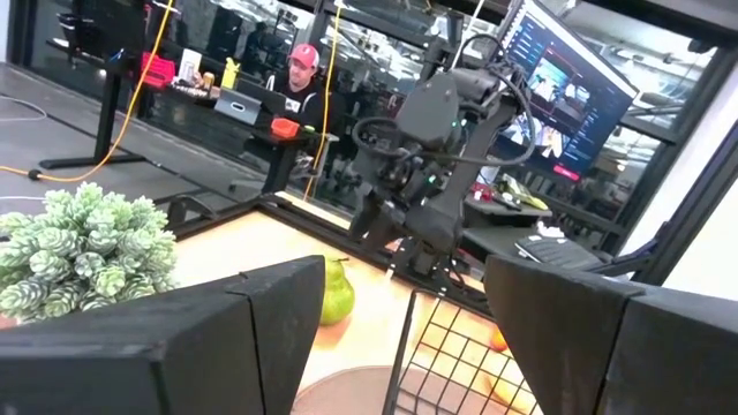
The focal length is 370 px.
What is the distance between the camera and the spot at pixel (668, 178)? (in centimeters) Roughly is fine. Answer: 272 centimeters
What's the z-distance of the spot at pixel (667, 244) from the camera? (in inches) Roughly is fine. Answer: 25 inches
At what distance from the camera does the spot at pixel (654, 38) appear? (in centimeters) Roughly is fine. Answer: 269 centimeters
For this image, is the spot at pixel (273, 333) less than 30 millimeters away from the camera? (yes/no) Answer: No
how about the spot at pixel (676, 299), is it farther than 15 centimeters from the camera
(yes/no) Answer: No
